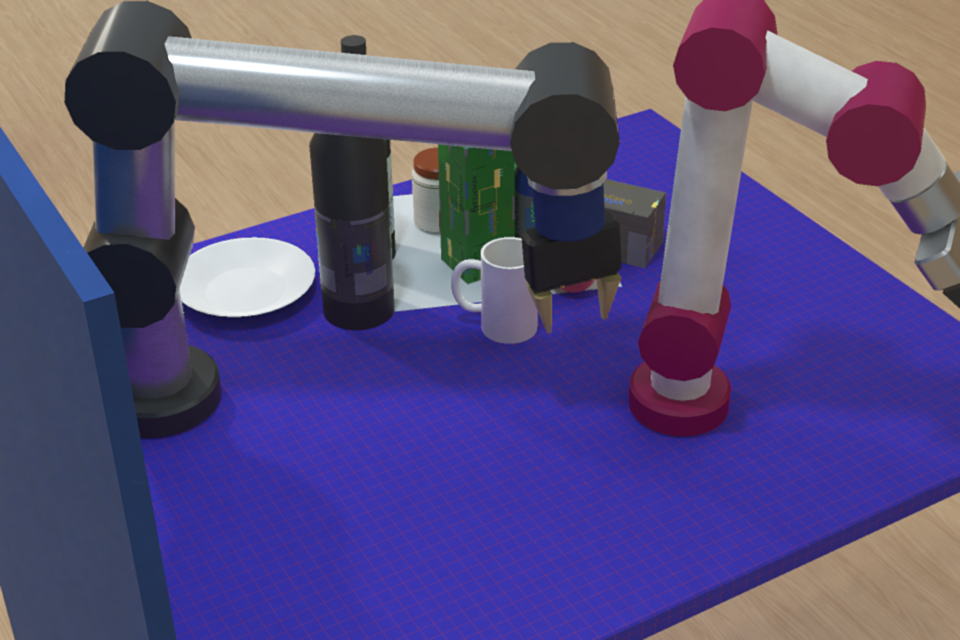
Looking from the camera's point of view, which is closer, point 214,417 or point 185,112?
point 185,112

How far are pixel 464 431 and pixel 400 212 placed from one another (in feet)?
1.550

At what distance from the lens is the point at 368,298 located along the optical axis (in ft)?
5.986

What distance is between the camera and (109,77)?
1.441 meters

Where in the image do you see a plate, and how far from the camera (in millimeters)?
(245,277), 1937 millimeters

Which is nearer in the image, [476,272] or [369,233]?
[369,233]

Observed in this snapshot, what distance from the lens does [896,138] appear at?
1.403m

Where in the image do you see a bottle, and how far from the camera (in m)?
(353,229), 1.765 m

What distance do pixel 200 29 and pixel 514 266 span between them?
274.0 centimetres

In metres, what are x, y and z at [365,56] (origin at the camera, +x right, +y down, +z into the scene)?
(-0.112, -0.259, 1.503)

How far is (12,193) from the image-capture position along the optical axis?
3.476ft

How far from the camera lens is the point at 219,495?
1609 mm

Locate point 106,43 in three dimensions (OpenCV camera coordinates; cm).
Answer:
(-35.2, -26.0, 144.1)

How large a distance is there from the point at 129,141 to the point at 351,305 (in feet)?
1.386

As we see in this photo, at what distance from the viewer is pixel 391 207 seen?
1.932m

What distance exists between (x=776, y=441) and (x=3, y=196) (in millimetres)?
907

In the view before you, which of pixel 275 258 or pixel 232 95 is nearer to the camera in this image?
pixel 232 95

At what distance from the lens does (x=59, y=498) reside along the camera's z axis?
4.344ft

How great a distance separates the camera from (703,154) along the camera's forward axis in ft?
4.913
